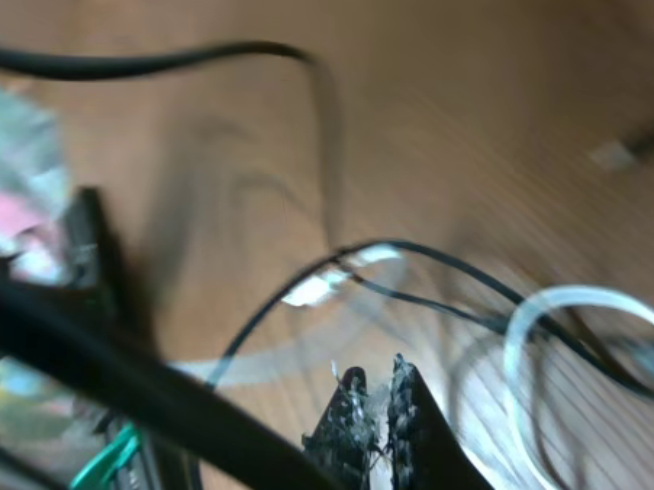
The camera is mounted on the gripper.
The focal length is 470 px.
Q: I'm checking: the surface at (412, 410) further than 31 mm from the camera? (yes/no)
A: yes
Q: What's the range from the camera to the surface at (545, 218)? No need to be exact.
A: 206 mm
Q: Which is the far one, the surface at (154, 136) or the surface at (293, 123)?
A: the surface at (154, 136)
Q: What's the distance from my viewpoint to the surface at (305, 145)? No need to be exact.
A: 331 mm
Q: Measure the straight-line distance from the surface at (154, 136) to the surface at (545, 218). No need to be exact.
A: 406 mm
